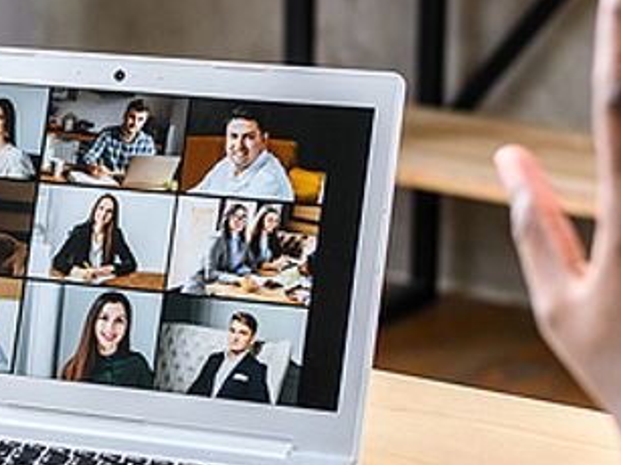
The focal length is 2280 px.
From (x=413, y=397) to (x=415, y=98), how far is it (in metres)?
2.05

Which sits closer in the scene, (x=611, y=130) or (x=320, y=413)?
(x=611, y=130)

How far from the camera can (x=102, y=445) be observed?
1.35 meters

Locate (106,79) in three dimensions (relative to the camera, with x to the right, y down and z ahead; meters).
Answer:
(-0.13, -0.10, 1.43)

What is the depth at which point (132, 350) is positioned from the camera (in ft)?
4.55

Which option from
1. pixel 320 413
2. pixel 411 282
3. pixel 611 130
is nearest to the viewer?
pixel 611 130

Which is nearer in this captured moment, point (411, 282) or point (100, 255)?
point (100, 255)

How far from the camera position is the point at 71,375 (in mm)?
1392

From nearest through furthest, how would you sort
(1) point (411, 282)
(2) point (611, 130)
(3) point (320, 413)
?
(2) point (611, 130) → (3) point (320, 413) → (1) point (411, 282)

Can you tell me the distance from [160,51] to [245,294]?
2446 mm

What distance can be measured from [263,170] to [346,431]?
167 millimetres

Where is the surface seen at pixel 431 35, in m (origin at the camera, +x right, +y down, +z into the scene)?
(0.18, -0.29, 3.47)

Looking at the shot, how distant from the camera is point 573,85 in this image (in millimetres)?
3452

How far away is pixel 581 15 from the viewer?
3424mm

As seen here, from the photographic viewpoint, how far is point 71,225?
1.40 m

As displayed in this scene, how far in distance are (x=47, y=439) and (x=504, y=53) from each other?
7.10 ft

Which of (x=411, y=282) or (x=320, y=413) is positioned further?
(x=411, y=282)

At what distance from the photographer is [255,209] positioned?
1.39 meters

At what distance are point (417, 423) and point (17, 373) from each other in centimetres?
25

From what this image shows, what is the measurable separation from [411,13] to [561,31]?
23 centimetres

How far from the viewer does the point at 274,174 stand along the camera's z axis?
4.58ft

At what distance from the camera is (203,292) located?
1.37 meters

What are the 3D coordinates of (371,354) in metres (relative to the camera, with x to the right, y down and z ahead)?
(0.04, 0.07, 1.38)
